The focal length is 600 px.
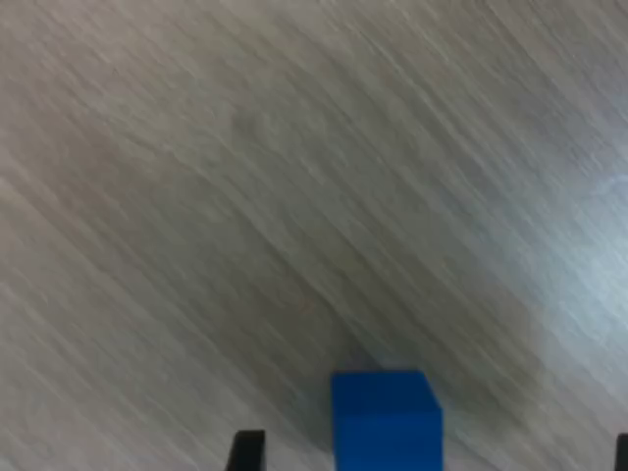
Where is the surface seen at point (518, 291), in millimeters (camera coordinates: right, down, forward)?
(56, 15, 165)

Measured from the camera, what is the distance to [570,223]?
6.38 inches

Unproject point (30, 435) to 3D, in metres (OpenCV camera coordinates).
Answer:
(-0.079, 0.055, 0.170)

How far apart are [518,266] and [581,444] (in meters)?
0.057

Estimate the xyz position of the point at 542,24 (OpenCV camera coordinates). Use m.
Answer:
(0.058, -0.054, 0.153)

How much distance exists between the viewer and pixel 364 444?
0.474 feet

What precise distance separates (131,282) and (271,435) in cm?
5.8

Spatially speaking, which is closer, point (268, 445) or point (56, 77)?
point (56, 77)

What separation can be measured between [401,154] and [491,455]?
0.091 meters

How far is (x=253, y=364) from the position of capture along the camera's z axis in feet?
0.548

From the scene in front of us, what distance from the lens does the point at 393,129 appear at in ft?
0.512

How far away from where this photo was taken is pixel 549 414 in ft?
0.566

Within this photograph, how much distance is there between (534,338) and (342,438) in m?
0.063

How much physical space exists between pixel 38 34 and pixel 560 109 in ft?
0.436

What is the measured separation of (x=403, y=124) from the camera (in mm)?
156

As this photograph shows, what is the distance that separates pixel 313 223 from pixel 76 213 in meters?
0.062

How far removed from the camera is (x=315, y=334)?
16.6 cm

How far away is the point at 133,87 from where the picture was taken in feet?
0.500

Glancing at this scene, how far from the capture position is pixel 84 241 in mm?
160
